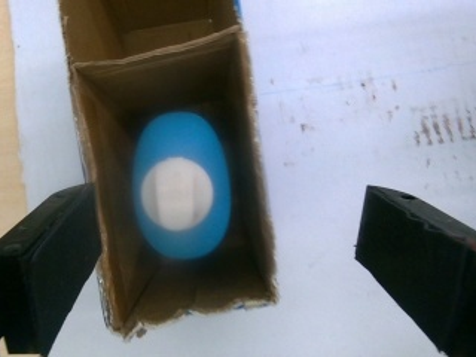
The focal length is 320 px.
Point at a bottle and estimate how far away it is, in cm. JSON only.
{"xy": [182, 195], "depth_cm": 13.8}
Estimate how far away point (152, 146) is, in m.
0.173
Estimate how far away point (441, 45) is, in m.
0.331
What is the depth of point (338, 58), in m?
0.336
